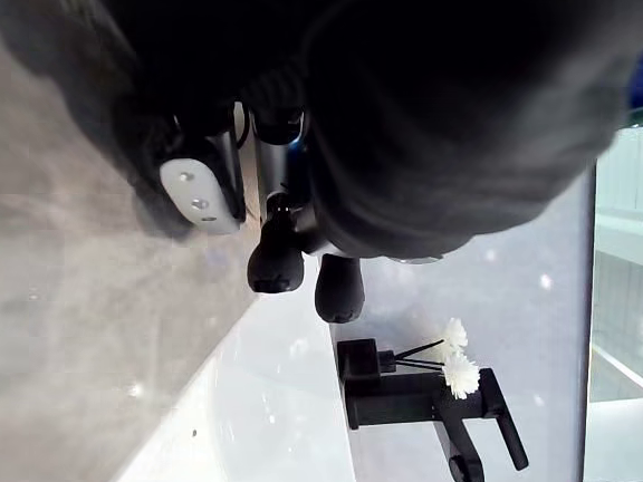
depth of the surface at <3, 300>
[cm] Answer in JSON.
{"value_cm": 6.6}
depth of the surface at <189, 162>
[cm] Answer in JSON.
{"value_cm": 9.4}
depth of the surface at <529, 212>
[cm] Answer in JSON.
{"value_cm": 6.1}
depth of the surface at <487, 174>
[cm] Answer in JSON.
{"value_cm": 5.2}
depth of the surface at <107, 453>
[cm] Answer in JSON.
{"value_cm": 10.8}
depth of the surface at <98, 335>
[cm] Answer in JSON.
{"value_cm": 9.9}
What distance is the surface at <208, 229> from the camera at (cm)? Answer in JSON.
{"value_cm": 12.9}
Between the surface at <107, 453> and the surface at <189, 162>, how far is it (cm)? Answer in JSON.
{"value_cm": 9.9}
